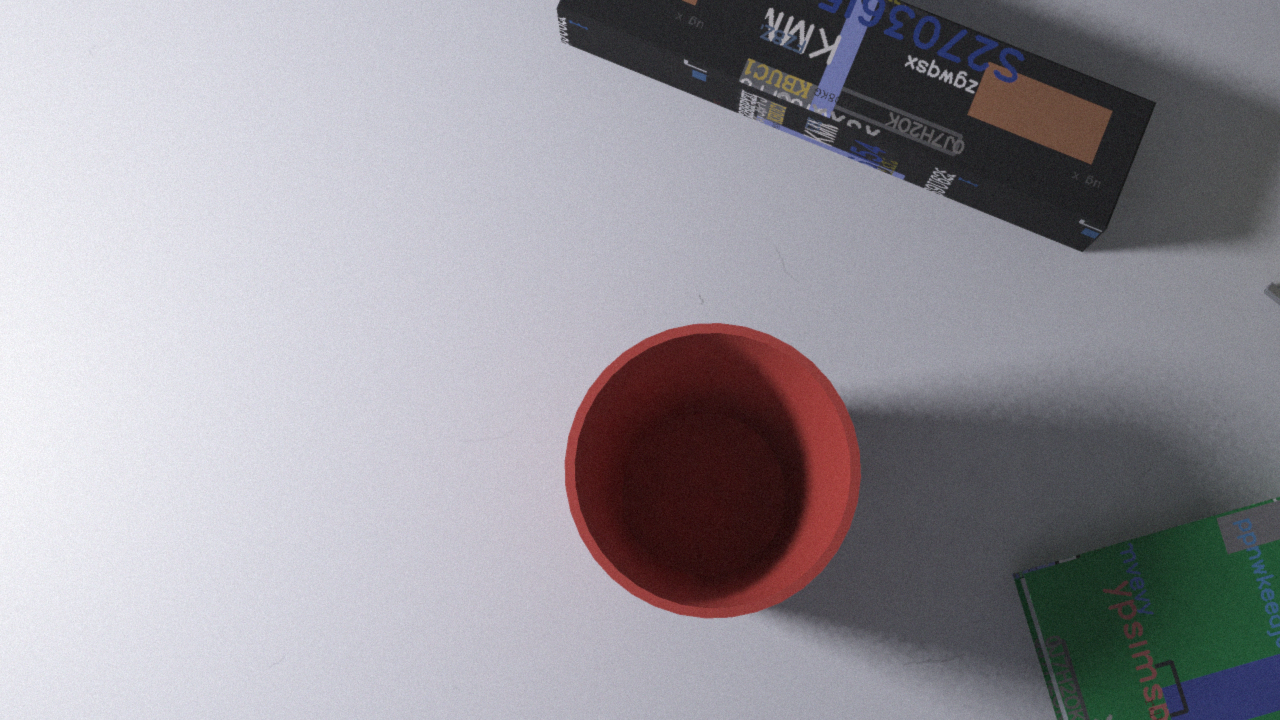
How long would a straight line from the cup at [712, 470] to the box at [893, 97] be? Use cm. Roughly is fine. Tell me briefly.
The distance is about 14 cm.

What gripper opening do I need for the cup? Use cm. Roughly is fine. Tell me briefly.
9 cm, roughly.

